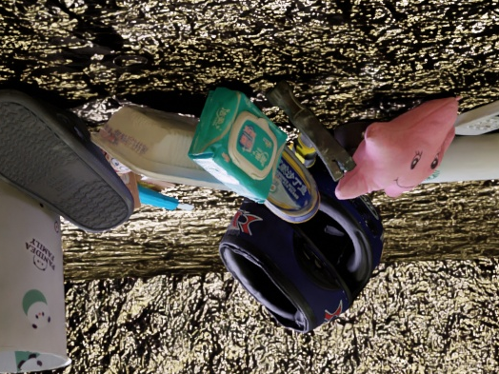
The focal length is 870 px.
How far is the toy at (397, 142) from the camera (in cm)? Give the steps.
Edges: (337, 196), (458, 97)
True size ≈ 19.3 cm
Size in the image = √((458 - 337)² + (196 - 97)²) = 156 px
Depth = focal length × true size / size in the image = 870 × 19.3 / 156 = 107.6 cm
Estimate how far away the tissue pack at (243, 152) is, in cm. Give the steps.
Edges: (253, 103), (224, 185)
True size ≈ 10.1 cm
Size in the image = √((253 - 224)² + (185 - 103)²) = 87 px
Depth = focal length × true size / size in the image = 870 × 10.1 / 87 = 101.0 cm
